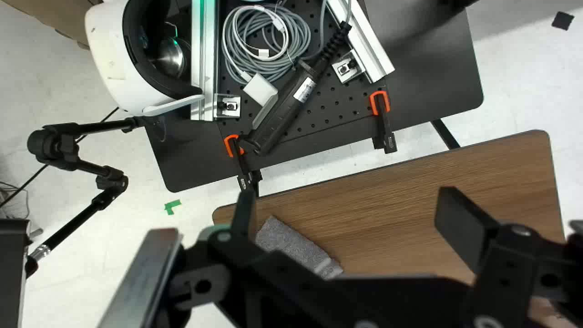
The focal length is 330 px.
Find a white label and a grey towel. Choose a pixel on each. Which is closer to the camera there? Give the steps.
White label: pixel (306, 88), depth ≈ 55.7 cm
Grey towel: pixel (278, 237), depth ≈ 62.6 cm
Compare the depths: 55.7 < 62.6
Closer to the camera: white label
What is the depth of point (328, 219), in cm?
63.0
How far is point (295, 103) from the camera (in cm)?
56.4
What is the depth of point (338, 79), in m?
0.582
